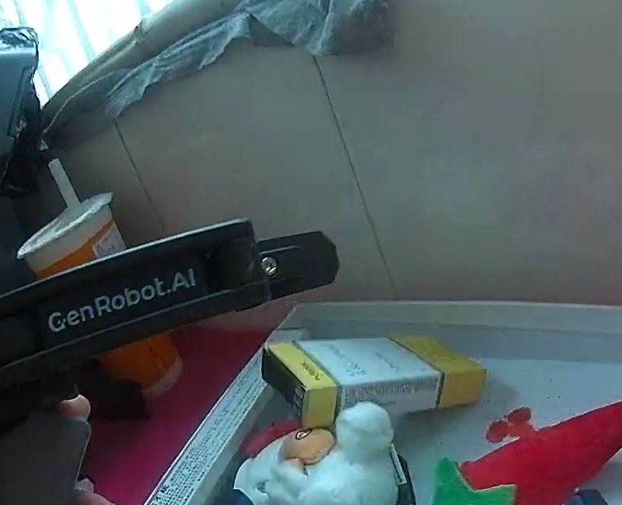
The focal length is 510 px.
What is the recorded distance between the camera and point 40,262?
14.27 inches

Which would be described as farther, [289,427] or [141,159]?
[141,159]

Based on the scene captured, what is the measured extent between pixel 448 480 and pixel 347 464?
0.150 feet

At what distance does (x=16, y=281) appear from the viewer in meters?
0.45

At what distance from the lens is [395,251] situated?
1.163ft

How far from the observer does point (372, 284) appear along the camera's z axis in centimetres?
37.8

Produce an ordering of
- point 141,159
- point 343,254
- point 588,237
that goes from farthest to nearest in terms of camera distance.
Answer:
point 141,159, point 343,254, point 588,237

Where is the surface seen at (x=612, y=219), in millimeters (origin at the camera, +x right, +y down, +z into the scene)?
(176, -27, 266)

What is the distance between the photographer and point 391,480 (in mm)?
212

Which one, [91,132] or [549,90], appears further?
[91,132]

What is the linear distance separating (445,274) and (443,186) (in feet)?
0.22

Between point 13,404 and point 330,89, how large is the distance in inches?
10.44

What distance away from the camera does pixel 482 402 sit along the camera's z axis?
28.1 cm

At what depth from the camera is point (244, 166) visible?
0.38 meters

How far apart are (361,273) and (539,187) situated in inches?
5.84

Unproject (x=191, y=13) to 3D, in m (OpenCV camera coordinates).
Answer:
(-0.096, -0.183, 0.350)

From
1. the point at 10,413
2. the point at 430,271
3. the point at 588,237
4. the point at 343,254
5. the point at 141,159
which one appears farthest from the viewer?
the point at 141,159

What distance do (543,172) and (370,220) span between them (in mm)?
123

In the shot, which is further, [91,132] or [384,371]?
[91,132]

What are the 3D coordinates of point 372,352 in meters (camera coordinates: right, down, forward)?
(0.035, 0.058, 0.289)

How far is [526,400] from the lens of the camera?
0.877 feet

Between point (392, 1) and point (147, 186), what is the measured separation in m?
0.26

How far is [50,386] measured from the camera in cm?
11.0
